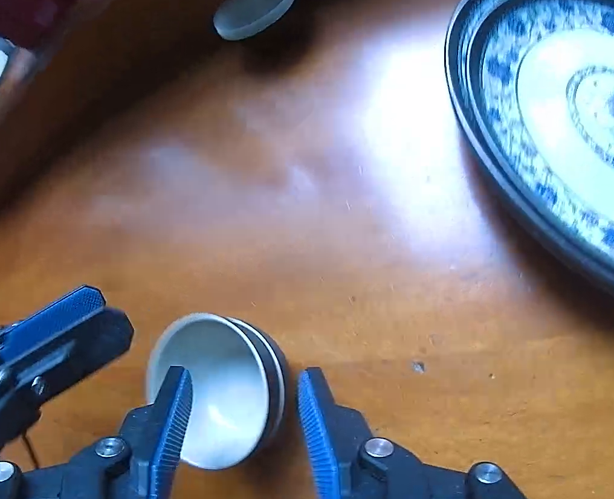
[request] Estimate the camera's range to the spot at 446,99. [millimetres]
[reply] 152
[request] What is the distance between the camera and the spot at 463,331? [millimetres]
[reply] 126
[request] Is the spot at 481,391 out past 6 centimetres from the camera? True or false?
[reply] true
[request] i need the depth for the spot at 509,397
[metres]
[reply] 0.111
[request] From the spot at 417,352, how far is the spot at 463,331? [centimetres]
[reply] 1.9
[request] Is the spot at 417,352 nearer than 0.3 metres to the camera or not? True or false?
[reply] true
